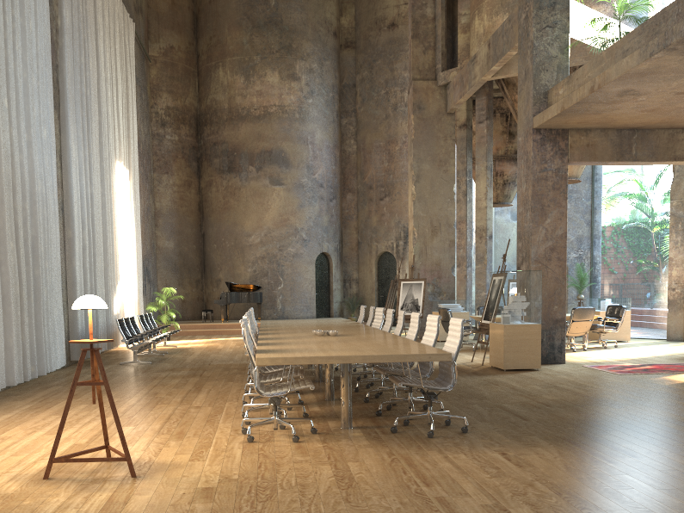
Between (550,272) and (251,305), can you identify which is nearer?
(550,272)

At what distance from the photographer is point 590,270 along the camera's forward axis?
19.5 meters

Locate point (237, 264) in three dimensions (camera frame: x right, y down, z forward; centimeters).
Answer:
(-356, 29, 2577)

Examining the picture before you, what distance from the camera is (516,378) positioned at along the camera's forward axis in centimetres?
1069

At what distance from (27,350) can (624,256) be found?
30.8m

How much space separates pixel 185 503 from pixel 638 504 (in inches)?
107

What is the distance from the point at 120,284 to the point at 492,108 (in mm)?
9928

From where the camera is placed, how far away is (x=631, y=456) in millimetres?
5603

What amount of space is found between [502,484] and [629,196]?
34.0m

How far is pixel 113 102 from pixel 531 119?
1003 centimetres

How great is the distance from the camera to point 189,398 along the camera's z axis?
29.6 ft

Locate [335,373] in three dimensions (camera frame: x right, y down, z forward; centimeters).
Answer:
(-11, 182, 1170)

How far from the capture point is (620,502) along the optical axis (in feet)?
14.4

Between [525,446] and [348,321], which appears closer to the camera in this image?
[525,446]

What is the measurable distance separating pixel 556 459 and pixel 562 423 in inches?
61.0

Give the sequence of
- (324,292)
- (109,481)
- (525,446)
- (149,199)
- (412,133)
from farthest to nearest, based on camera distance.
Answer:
1. (324,292)
2. (149,199)
3. (412,133)
4. (525,446)
5. (109,481)

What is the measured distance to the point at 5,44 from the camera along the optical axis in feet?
35.1

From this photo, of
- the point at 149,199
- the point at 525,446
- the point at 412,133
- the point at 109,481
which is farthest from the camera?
the point at 149,199

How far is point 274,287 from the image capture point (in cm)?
2555

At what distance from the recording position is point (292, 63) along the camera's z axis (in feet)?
85.5

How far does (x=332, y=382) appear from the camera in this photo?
8.76 metres

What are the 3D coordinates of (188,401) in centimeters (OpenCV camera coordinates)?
(-182, 171, 882)

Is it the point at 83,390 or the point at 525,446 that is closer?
the point at 525,446
